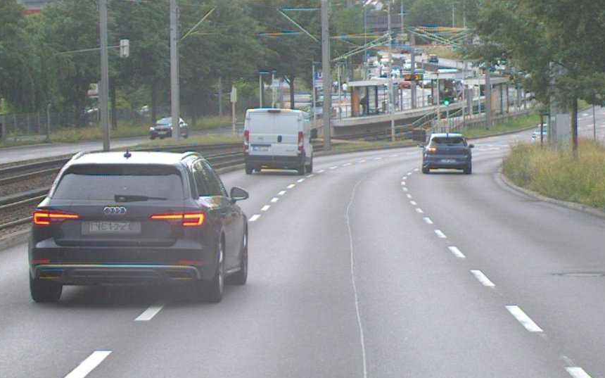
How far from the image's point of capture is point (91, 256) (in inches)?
828

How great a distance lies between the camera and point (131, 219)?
21058mm

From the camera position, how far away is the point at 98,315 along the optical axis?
21.0m

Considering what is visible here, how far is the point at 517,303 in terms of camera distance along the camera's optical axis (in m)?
22.5

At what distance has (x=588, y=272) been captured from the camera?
27.3 m

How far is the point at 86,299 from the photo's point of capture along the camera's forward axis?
22.8 metres

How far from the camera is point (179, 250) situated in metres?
21.0

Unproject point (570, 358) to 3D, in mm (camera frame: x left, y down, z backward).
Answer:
(-1858, 1168, -16693)

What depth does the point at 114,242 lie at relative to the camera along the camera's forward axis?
21.1 meters

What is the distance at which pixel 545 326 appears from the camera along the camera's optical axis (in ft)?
63.7
